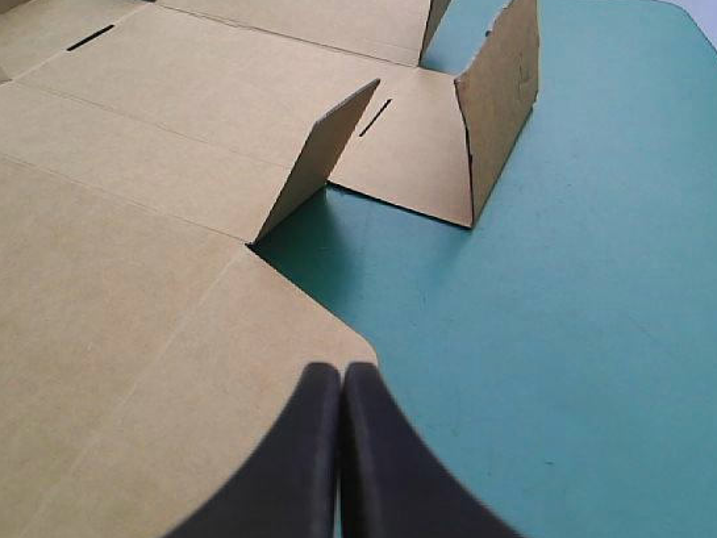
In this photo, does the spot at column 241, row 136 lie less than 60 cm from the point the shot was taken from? yes
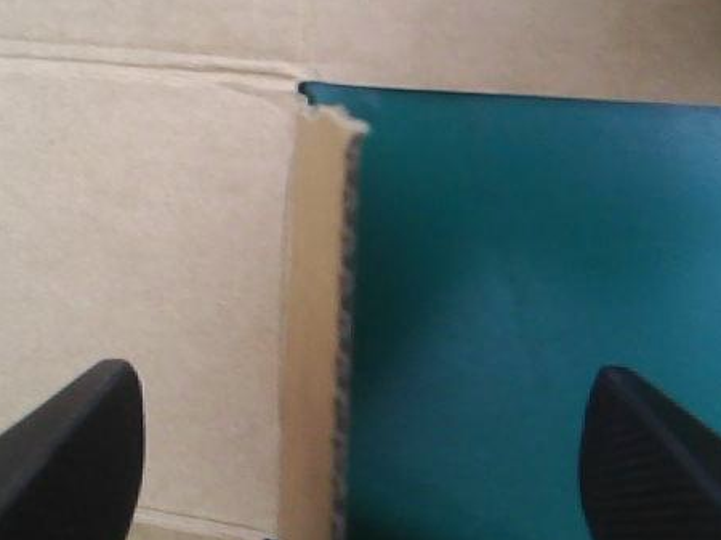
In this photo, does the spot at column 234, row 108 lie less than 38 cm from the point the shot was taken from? yes
